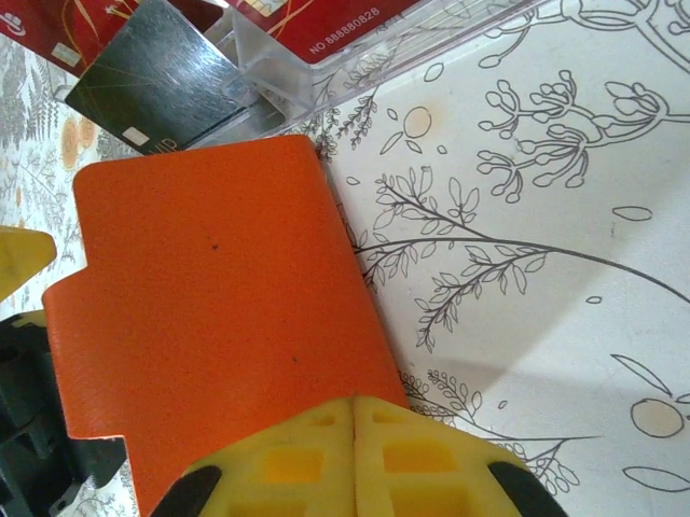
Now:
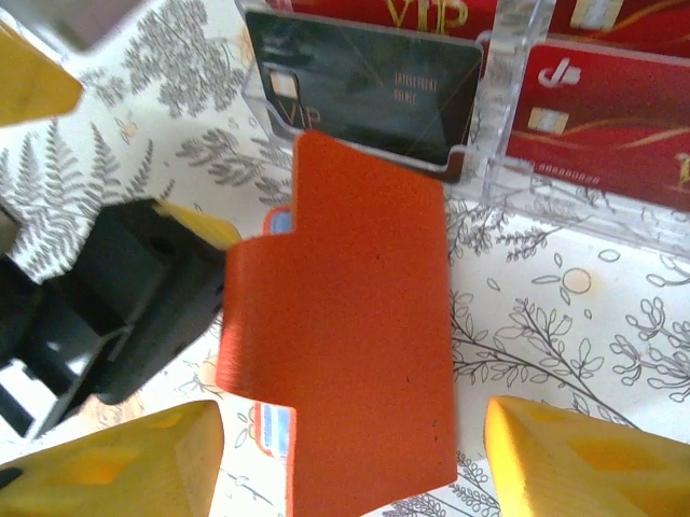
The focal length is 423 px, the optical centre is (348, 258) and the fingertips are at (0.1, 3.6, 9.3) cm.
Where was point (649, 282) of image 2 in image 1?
[484, 69]
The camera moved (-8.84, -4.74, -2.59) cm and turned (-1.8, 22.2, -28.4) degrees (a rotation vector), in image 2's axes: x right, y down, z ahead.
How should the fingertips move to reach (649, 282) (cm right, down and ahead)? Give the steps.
Same point in image 1: (484, 69)
Lens distortion: small
Corrected for the turn = (484, 69) rotated by (1.8, -22.2, 28.4) degrees = (393, 113)
Parallax in x = 393 - 649 = -256 px
Pixels from centre = 393 - 348 = 45 px
Depth = (focal length × move right - pixels from centre × move ahead) / parallax = (423 × (-8.84) - 45 × (-2.59)) / (-256) = (-3739.32 - (-116.55)) / (-256) = -3622.77 / (-256) = 14.2 cm
Right of the camera ≈ 10.3 cm
Down from the camera ≈ 0.8 cm
Offset = (right, down, depth) - fingertips = (10.3, 0.8, 14.2) - (0.1, 3.6, 9.3) = (10.2, -2.8, 4.9) cm
Is that point where the fingertips would close? no
